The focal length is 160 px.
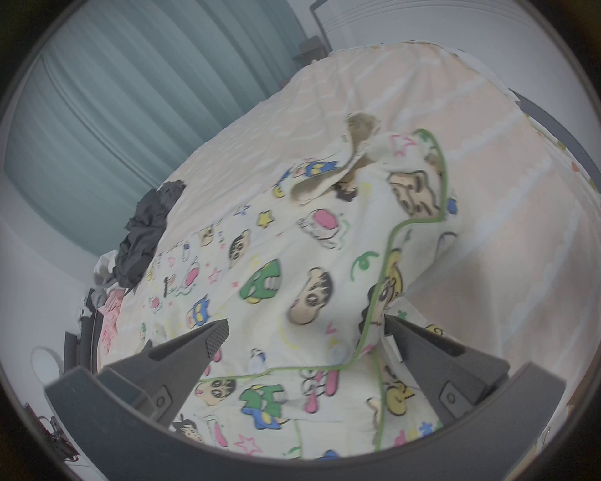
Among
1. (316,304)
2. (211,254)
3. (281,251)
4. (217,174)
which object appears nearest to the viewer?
(316,304)

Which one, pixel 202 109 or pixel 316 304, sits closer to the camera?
pixel 316 304

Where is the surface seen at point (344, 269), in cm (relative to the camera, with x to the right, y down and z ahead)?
(3.2, 2.1, 11.4)

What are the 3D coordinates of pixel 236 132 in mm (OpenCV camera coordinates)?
(-267, -455, 579)

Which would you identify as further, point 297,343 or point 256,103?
point 256,103

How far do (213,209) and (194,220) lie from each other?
6.3 cm

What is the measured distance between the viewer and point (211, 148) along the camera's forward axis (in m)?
0.663

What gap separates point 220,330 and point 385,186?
14.3 centimetres

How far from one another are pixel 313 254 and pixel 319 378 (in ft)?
0.317

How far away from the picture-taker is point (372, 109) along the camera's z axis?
18.1 centimetres

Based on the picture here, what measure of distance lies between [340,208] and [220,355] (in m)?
0.188

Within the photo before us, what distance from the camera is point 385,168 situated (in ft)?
0.371

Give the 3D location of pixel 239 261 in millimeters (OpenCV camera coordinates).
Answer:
(-71, 24, 183)

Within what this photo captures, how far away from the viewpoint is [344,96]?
0.231m

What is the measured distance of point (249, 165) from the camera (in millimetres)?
312

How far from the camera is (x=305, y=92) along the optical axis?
0.343 metres

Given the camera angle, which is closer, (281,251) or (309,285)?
(309,285)

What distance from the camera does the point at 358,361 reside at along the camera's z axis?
0.080m

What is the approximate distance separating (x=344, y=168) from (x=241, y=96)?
1358mm

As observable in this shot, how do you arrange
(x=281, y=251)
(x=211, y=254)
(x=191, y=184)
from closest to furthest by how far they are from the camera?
(x=281, y=251)
(x=211, y=254)
(x=191, y=184)

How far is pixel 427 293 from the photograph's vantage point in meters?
0.092

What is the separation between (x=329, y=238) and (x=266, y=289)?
0.074 meters

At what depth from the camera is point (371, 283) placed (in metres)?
0.092
